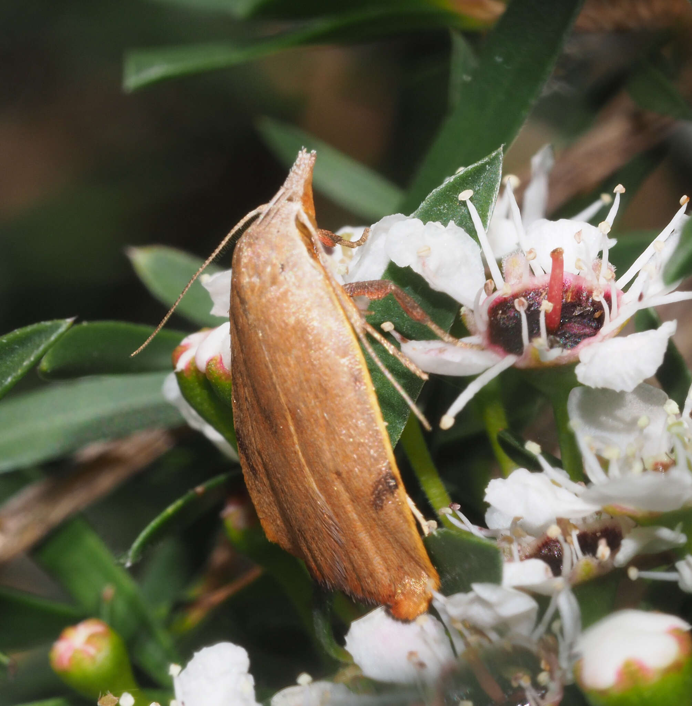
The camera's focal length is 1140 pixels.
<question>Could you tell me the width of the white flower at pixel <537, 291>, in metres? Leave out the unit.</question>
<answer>0.010</answer>
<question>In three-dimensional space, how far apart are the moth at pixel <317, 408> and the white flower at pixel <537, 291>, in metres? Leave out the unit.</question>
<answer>0.009</answer>
